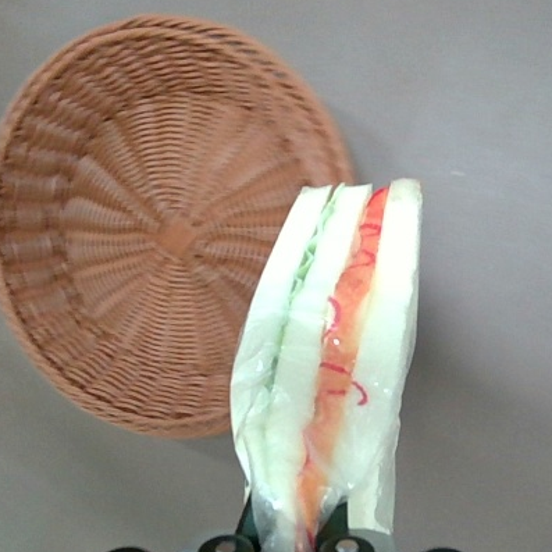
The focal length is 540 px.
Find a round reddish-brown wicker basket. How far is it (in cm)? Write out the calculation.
Location: (155, 153)
Edges: (58, 386), (235, 32)
Size in the image = sqrt((235 - 58)^2 + (386 - 32)^2) = 396 px
Physical size: about 28.7 cm
Depth = focal length * physical size / size in the image = 540 * 28.7 / 396 = 39.1 cm
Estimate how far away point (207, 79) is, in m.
0.385
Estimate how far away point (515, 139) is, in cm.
37.2
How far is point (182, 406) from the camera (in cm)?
41.2
